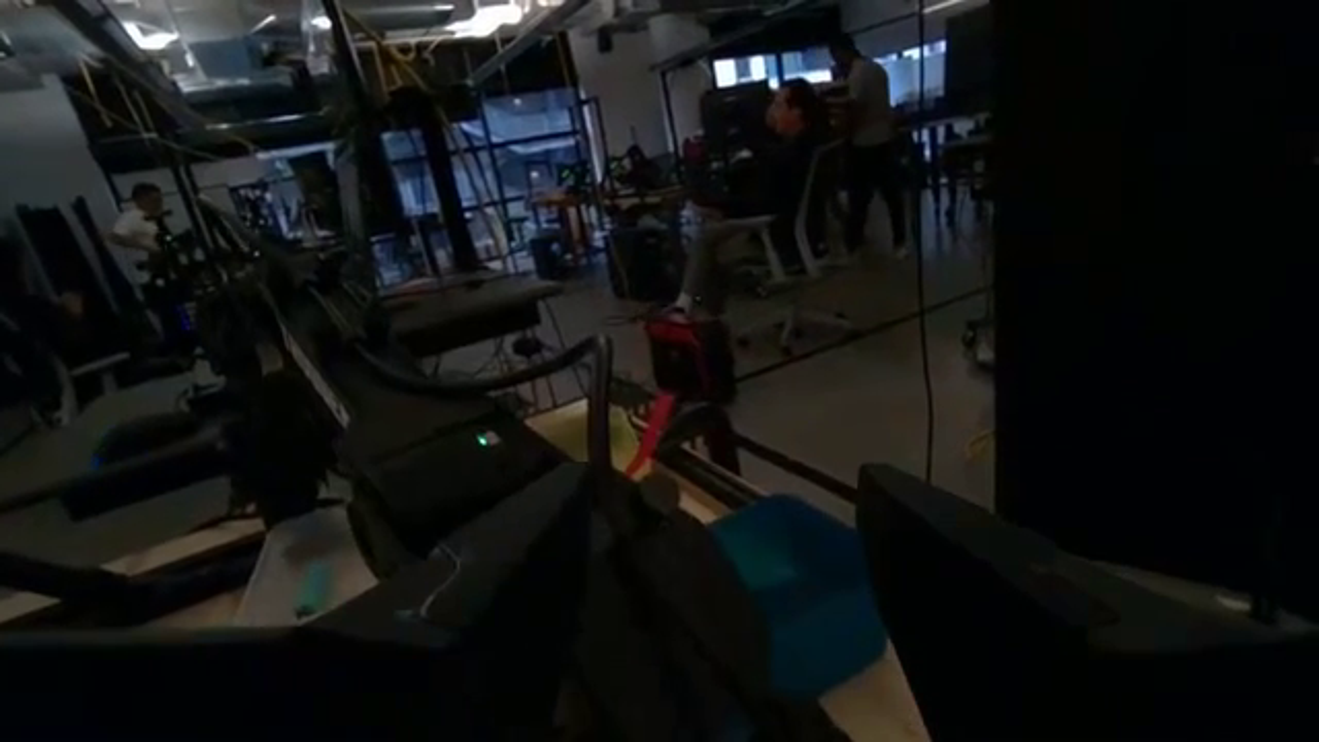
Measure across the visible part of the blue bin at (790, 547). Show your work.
Real size ≈ 13.9 cm
Edges: (770, 497), (843, 681)
Size in pixels = √((843 - 770)² + (681 - 497)²) = 198 px
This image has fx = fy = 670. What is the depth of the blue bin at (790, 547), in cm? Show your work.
Depth = focal length × real size / size in pixels = 670 × 13.9 / 198 = 47.0 cm
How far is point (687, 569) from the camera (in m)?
0.195
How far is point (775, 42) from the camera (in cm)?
507.6
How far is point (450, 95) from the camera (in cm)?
126.2
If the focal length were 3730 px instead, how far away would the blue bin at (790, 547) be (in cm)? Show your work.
Depth = focal length × real size / size in pixels = 3730 × 13.9 / 198 = 261.9 cm
